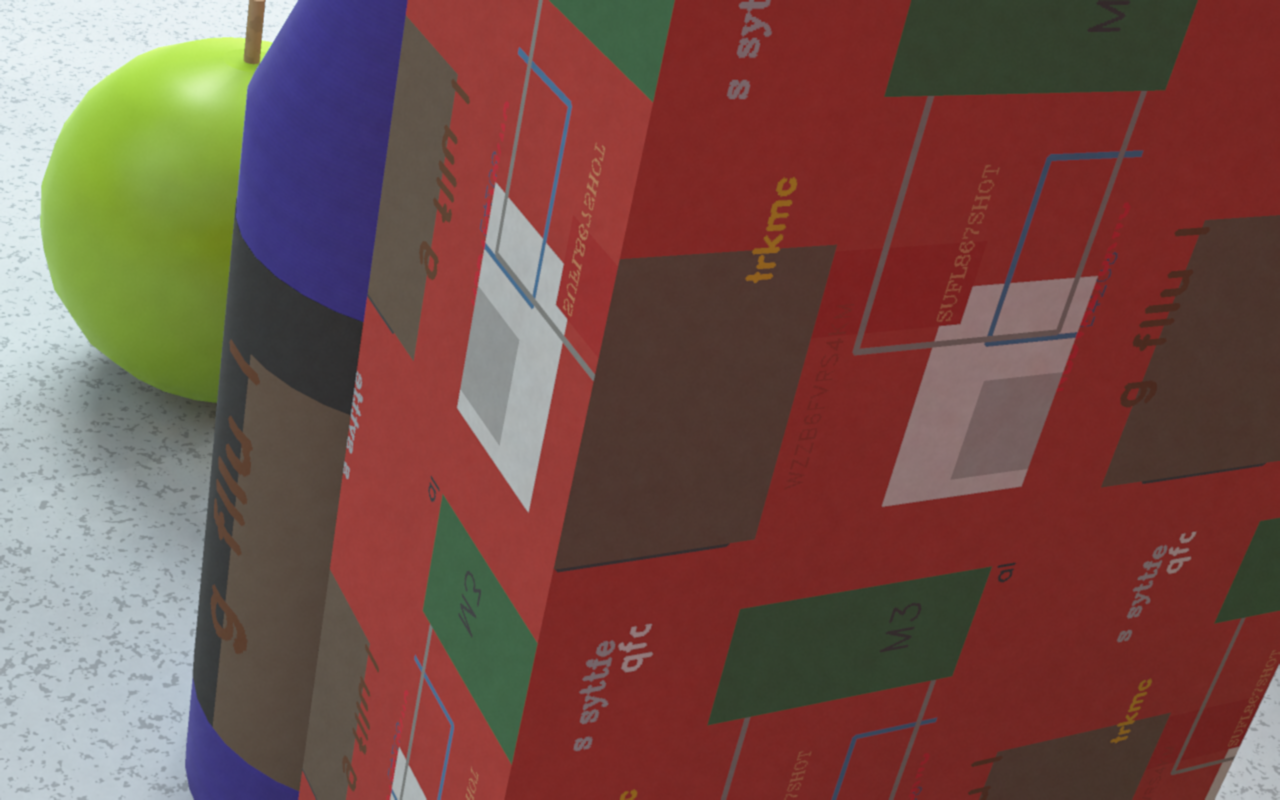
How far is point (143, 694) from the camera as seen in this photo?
252 millimetres

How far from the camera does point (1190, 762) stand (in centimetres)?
20.9

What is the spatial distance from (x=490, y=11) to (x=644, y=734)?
61 mm

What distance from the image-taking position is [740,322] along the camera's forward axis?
142mm

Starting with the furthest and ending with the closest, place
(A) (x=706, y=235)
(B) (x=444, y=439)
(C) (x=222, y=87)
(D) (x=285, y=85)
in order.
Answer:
(C) (x=222, y=87) → (D) (x=285, y=85) → (B) (x=444, y=439) → (A) (x=706, y=235)

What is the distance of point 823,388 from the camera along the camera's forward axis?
150 mm

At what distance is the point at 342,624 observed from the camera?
19.3 centimetres

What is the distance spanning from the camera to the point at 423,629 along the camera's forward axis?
0.173m

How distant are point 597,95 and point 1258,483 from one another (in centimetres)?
8.5

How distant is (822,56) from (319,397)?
0.081 meters

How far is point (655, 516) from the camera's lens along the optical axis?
150 millimetres

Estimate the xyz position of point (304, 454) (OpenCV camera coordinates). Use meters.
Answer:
(-0.035, 0.006, 0.200)

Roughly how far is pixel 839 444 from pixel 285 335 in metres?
0.067

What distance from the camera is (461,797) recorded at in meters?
0.169

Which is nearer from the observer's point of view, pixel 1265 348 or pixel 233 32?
pixel 1265 348

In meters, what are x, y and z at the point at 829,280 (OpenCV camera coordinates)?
(0.014, -0.009, 0.144)

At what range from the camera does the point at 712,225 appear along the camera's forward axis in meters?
0.136

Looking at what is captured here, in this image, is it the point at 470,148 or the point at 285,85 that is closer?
the point at 470,148

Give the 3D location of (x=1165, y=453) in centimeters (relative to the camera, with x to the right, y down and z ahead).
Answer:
(4.8, 0.5, 17.5)

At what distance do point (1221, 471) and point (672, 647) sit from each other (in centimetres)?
5.8

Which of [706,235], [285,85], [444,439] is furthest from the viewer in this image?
[285,85]

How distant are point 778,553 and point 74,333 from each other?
0.195 meters
